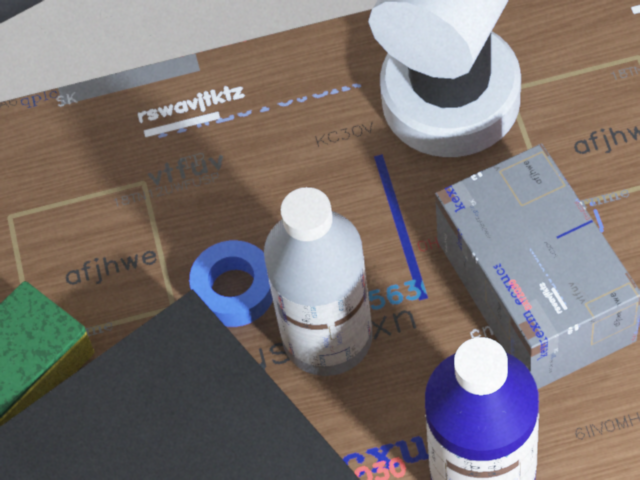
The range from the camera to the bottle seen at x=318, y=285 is 119cm.
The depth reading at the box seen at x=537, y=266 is 125cm.
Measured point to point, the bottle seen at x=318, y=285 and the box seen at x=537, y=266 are 15cm apart.
